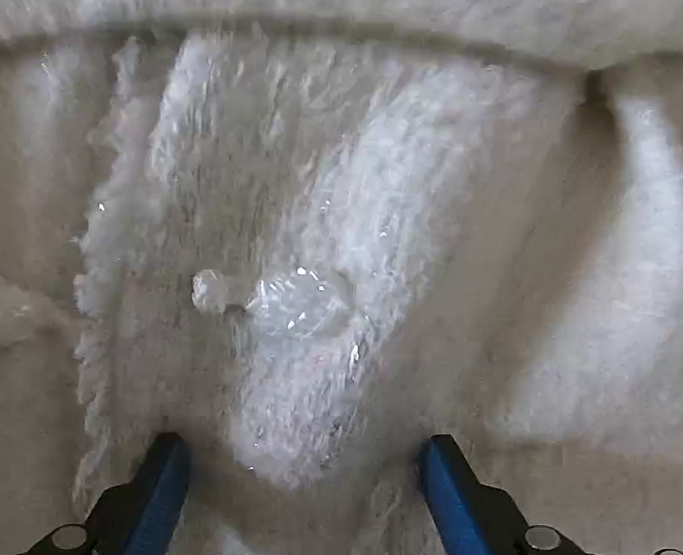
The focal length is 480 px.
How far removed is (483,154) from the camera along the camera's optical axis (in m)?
0.111

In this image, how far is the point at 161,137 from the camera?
104 millimetres

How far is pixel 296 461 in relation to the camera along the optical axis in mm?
107

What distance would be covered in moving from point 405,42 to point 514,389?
3.63 inches

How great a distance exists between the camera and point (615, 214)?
0.406ft

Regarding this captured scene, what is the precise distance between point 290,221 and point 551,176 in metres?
0.071

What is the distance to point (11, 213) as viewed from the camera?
0.330ft

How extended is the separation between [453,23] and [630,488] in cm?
14.2

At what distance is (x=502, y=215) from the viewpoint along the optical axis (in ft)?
0.377

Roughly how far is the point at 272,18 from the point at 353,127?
0.033 meters

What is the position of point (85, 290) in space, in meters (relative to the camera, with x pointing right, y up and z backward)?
(-0.061, -0.002, -0.103)

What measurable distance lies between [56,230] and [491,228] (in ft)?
0.350

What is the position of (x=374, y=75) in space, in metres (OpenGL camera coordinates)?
(0.009, 0.049, -0.109)

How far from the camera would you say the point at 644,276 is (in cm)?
12.3

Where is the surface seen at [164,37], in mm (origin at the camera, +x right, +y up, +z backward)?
(-43, 61, -103)

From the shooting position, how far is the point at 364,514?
109mm

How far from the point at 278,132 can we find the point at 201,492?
3.44 inches

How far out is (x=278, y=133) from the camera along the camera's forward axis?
107 mm
